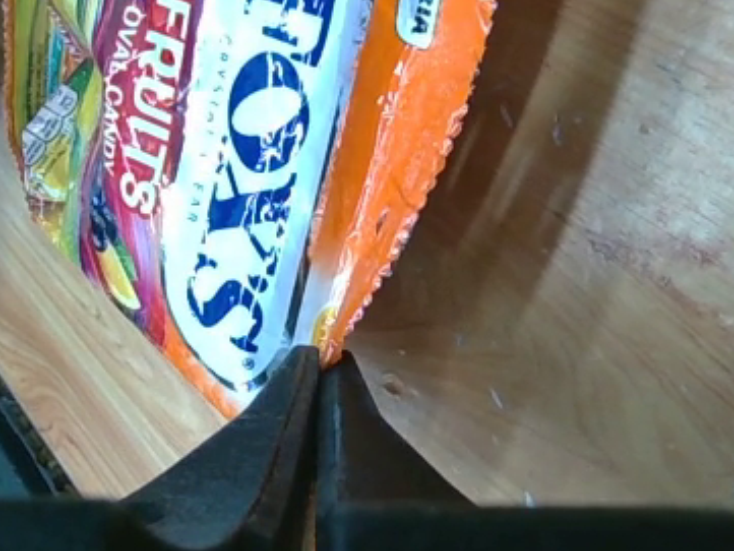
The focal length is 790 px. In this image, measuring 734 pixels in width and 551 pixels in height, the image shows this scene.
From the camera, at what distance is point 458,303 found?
16.0 centimetres

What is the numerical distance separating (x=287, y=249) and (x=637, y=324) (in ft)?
0.209

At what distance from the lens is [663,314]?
13.1 centimetres

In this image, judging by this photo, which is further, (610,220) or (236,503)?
(610,220)

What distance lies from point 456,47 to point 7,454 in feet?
1.020

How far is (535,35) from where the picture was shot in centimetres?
13.8

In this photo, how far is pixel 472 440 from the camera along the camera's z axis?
16.4 centimetres

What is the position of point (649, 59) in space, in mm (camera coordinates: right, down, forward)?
(45, -34, 125)

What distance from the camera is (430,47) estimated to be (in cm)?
12.4

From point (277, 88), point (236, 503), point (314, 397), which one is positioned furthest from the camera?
point (277, 88)

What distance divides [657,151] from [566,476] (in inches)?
2.46

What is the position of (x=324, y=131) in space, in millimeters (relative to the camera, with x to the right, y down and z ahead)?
(-8, -25, 139)

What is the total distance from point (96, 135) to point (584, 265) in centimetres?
11.1

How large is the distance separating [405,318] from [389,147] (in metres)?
0.050

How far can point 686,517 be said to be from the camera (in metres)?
0.034

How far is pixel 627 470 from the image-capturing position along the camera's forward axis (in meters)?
0.140

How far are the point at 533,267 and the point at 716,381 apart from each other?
0.121 ft

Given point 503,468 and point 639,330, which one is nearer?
point 639,330

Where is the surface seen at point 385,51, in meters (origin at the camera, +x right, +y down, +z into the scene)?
(0.003, -0.037, 0.129)

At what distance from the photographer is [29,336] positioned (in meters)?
0.314

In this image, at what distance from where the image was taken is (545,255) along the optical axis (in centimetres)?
14.4

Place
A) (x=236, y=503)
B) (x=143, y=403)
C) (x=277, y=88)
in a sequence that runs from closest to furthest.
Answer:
(x=236, y=503) → (x=277, y=88) → (x=143, y=403)

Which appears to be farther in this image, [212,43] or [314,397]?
[212,43]
